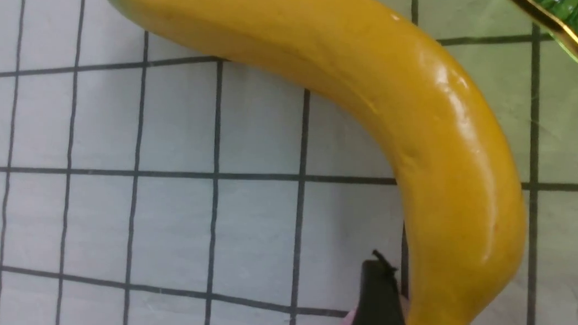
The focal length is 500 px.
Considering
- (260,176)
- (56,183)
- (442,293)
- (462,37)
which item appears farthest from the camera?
(56,183)

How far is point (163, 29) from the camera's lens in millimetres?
203

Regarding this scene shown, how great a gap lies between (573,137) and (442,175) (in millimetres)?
53

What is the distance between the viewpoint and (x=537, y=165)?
0.161 meters

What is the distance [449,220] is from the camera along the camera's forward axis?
135mm

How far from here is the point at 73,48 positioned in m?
0.266

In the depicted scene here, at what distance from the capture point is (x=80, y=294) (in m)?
0.245

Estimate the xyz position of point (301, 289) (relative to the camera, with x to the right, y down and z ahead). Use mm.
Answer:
(5, 50, 194)

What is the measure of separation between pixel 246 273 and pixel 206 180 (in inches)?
1.77

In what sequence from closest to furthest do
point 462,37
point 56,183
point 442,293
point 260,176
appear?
point 442,293
point 462,37
point 260,176
point 56,183

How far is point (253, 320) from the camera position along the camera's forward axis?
0.202 metres

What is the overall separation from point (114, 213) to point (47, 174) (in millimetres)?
50

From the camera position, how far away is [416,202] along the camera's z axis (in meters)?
0.142

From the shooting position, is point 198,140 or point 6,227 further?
point 6,227

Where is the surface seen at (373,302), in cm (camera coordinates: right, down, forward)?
(1.6, 2.6, 9.1)

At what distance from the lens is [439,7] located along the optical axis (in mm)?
181

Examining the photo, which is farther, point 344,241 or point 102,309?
point 102,309

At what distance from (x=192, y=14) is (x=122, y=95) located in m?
0.080

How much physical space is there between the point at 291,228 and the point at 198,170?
52mm

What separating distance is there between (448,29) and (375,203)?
0.224ft

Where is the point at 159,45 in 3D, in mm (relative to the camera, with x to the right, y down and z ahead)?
(-61, -55, 240)

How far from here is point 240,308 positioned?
0.205m
